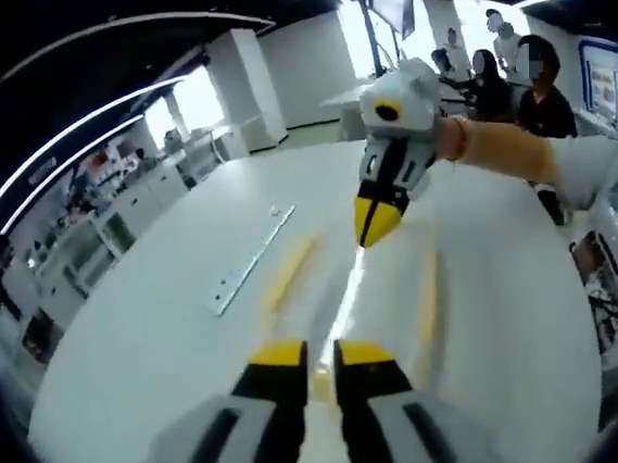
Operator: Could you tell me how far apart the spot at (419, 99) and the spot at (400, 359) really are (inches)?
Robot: Roughly 10.5 inches.
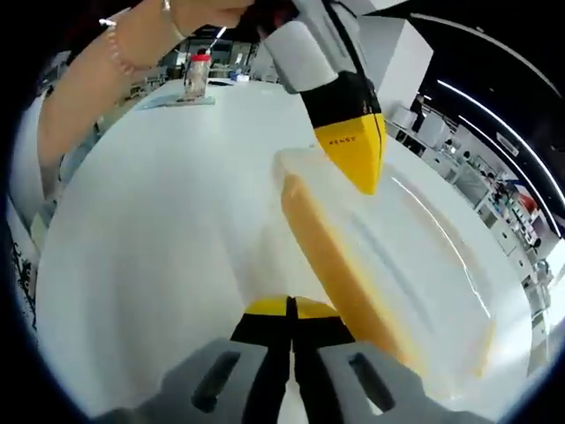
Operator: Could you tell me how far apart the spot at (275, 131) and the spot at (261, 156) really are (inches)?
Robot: Roughly 5.5 inches.
